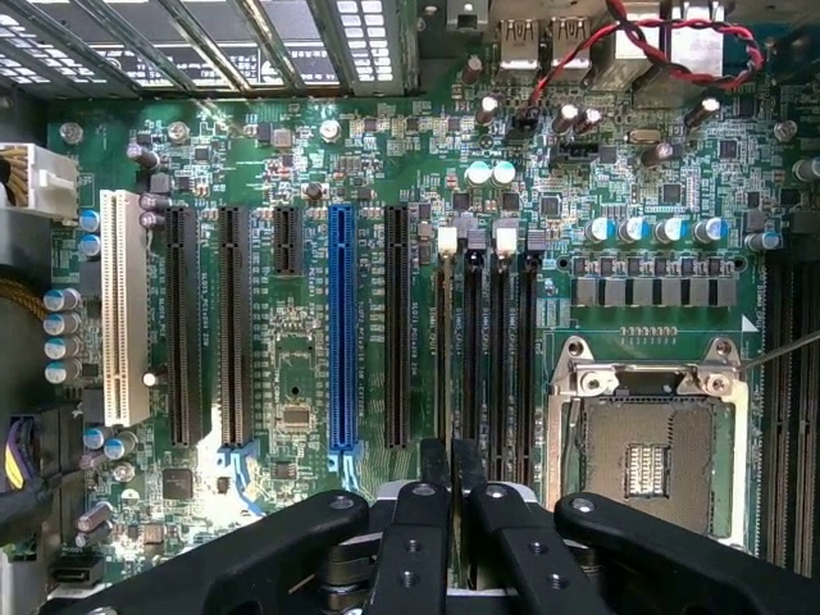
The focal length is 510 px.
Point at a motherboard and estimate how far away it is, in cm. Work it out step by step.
Position in the image: (342, 281)
Edges: (76, 334), (764, 302)
Size in pixels = sqrt((764 - 76)**2 + (334 - 302)**2) = 689 px
Actual size ~ 26.7 cm
Distance = focal length * actual size / size in pixels = 510 * 26.7 / 689 = 19.8 cm
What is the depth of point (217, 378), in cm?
19.8
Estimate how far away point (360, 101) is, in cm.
19.2
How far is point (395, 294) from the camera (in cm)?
19.0
